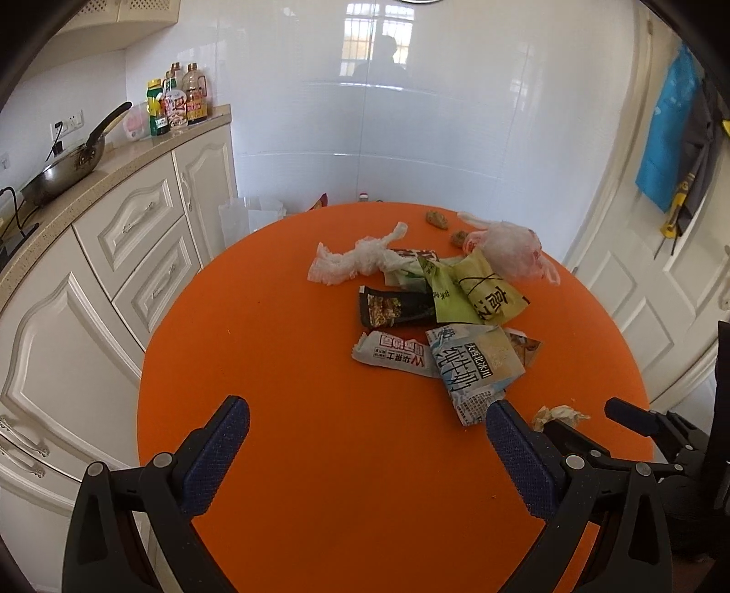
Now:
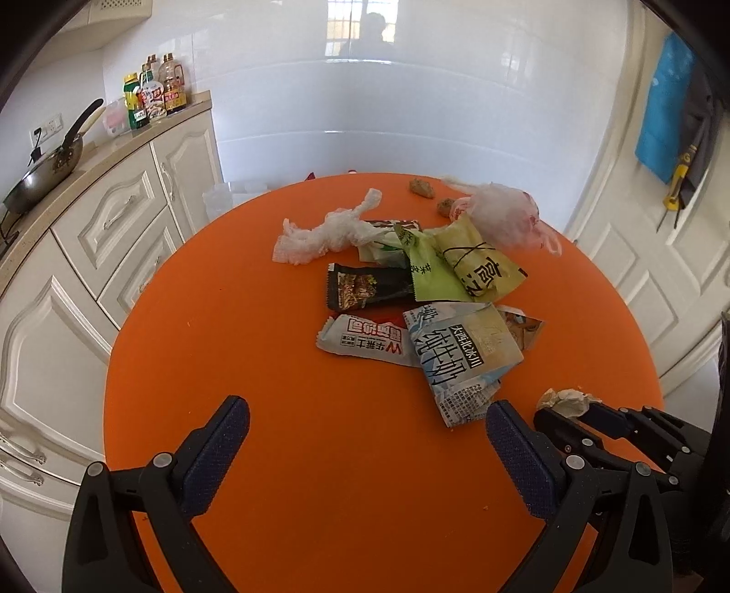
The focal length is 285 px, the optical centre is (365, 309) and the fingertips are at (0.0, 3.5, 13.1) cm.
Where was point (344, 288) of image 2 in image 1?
[374, 308]
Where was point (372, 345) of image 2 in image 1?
[400, 357]
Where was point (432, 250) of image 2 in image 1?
[449, 279]
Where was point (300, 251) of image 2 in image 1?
[333, 273]
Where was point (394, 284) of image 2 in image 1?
[415, 307]
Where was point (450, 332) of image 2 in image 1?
[465, 349]
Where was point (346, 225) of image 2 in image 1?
[375, 253]
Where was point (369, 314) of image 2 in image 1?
[397, 331]
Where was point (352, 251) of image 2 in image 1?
[379, 275]
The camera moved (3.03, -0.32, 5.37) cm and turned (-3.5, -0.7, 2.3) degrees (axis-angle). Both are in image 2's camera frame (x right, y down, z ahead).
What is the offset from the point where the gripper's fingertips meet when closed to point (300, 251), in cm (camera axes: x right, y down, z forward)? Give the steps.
In image 1: (333, 273)
Lens distortion: small
Corrected for the turn = (333, 273) rotated by (3.5, 0.7, -2.3) degrees = (334, 256)
Disparity in x = 334 − 300 = 34 px
Pixels from centre = 334 − 365 = -31 px
Depth = (focal length × move right − pixels from centre × move ahead) / disparity = (285 × 3.03 − (-31) × 5.37) / 34 = (863.55 − (-166.47)) / 34 = 1030.02 / 34 = 30.3 cm
Right of the camera ≈ -7.1 cm
Down from the camera ≈ -6.4 cm
From the fingertips = (right, down, depth) − fingertips = (-7.1, -6.4, 30.3) − (0.0, 3.5, 13.1) = (-7.1, -9.9, 17.2) cm
Would the fingertips close on that exact spot? no
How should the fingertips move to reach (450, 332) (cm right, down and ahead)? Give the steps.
In image 1: (465, 349)
Lens distortion: too large to triangulate
Depth by eye ≈ 21.0 cm
Right of the camera ≈ 6.5 cm
Down from the camera ≈ 1.7 cm
From the fingertips = (right, down, depth) − fingertips = (6.5, 1.7, 21.0) − (0.0, 3.5, 13.1) = (6.5, -1.8, 7.9) cm
Would the fingertips close on that exact spot? no
